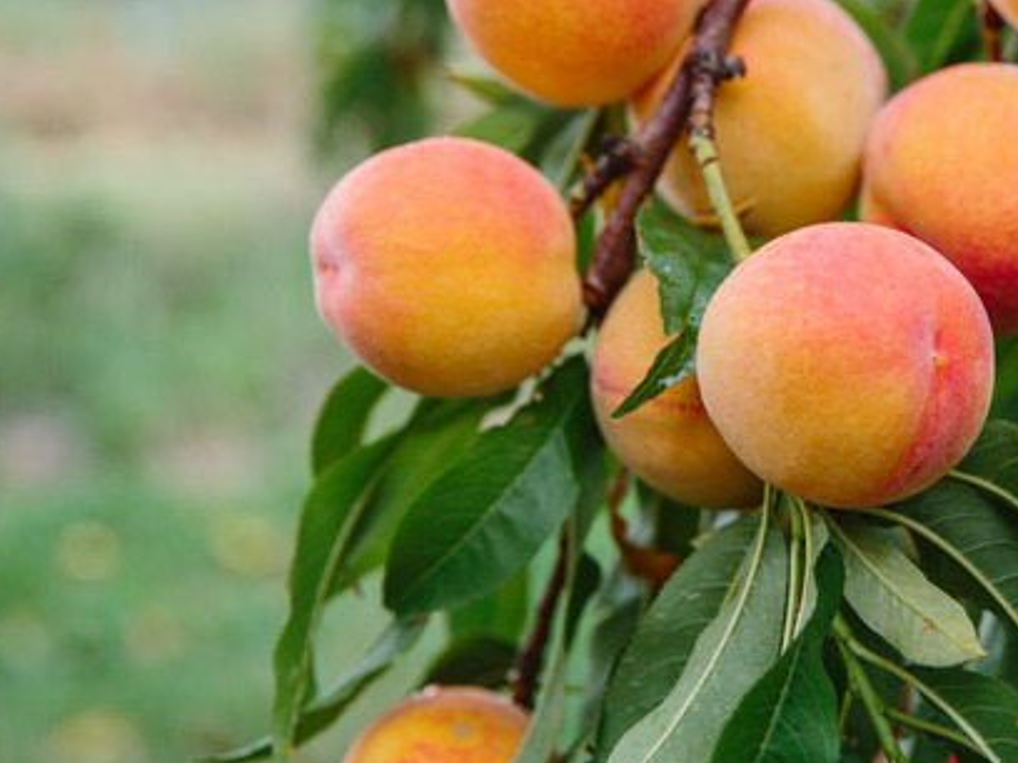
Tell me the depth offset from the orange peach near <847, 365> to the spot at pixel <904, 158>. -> approximately 0.073 m
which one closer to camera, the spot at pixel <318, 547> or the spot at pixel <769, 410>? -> the spot at pixel <769, 410>
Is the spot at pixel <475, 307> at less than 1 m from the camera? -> yes
